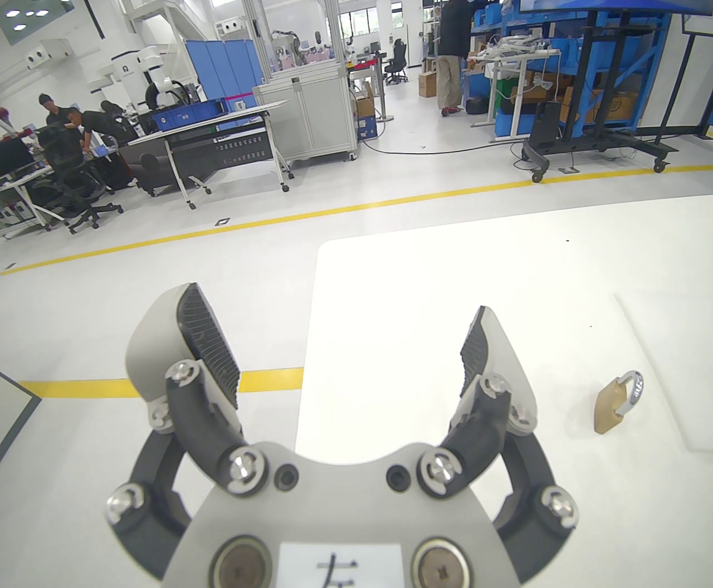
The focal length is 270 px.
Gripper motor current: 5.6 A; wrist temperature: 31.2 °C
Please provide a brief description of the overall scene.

A two-fingered gripper is held above a white tabletop in a bright indoor workspace. Behind it, a pale floor marked with yellow lines leads to desks, equipment, shelving and several people.

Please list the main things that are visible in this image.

Gripper, padlock, white tables, office chairs, people, cabinet, cardboard boxes, shelving

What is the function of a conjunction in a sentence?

A conjunction joins words, phrases or clauses together.

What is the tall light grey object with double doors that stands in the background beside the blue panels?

A cabinet

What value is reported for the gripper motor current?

The gripper motor current is reported as 5.6 A.

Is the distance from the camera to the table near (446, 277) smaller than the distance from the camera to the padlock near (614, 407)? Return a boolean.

False

